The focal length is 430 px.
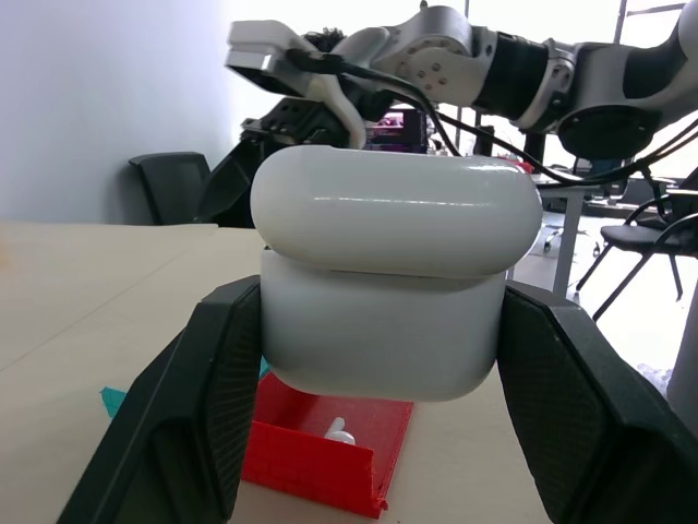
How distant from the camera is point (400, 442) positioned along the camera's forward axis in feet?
0.868

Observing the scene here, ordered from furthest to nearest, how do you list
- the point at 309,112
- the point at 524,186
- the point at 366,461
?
1. the point at 309,112
2. the point at 366,461
3. the point at 524,186

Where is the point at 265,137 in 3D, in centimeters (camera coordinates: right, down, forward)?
(-5.6, -8.7, 29.2)

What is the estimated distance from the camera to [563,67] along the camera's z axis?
0.312 meters

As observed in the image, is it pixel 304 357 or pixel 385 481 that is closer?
pixel 304 357

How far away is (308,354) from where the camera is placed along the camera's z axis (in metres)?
0.088

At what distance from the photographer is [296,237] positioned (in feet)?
0.258

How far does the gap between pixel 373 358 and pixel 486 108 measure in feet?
1.028

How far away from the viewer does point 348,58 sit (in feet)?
0.991

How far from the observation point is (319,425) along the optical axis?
279 mm

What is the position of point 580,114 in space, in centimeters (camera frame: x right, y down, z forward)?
(17.2, -11.1, 31.4)

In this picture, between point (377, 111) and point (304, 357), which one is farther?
point (377, 111)

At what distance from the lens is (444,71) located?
1.055ft

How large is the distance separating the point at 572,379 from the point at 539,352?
1.1 centimetres

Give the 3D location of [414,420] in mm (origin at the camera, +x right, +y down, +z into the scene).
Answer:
(46, 109, 297)

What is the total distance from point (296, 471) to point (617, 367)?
0.193 metres

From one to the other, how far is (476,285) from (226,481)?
0.056m

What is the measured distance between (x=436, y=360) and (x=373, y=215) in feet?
0.108

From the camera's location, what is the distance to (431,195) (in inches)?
3.02

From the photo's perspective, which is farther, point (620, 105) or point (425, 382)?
point (620, 105)

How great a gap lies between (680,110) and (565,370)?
322 mm

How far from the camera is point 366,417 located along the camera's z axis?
0.288 meters

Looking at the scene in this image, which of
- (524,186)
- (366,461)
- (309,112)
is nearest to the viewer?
(524,186)
